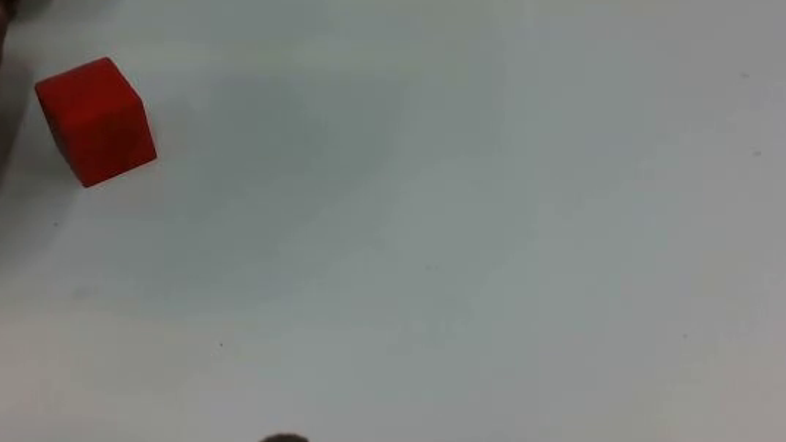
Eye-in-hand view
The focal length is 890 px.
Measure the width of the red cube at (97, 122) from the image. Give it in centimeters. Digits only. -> 5.8
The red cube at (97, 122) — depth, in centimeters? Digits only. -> 51.5
